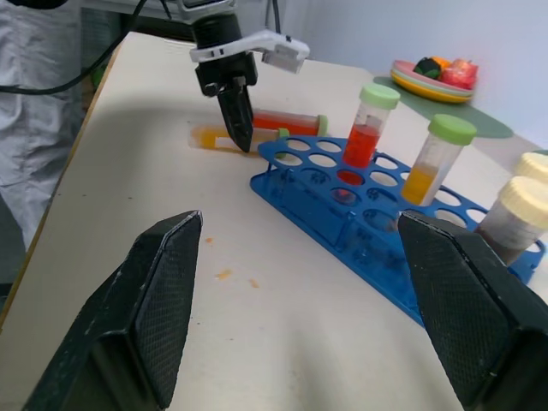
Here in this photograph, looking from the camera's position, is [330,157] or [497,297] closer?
[497,297]

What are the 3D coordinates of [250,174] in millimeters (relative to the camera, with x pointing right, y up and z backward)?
(-22, 30, -355)

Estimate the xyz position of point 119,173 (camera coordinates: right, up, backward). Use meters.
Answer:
(-0.143, 0.028, -0.316)

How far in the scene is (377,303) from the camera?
249 millimetres

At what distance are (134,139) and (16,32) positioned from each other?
0.785 metres

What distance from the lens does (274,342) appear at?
0.676 ft

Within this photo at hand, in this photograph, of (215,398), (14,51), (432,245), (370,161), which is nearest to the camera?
(432,245)

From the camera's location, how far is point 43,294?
20.4 centimetres

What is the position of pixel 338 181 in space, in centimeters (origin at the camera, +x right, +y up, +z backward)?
(5.8, 1.9, -29.3)

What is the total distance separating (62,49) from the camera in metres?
0.935

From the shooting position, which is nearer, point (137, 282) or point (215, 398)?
point (137, 282)

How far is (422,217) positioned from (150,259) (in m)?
0.072

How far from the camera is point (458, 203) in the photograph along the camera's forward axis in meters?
0.342

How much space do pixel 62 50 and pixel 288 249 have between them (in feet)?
3.300

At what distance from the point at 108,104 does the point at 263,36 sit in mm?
234

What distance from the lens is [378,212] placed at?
268 mm

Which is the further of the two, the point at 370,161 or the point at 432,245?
the point at 370,161

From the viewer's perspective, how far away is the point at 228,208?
0.305m

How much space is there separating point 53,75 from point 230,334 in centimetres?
105.2

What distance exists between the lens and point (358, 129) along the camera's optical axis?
308 millimetres

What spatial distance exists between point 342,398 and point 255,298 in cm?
8.0

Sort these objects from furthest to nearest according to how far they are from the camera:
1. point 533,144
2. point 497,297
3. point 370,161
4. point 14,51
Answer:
point 14,51 → point 533,144 → point 370,161 → point 497,297

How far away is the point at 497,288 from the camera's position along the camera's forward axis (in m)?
0.062
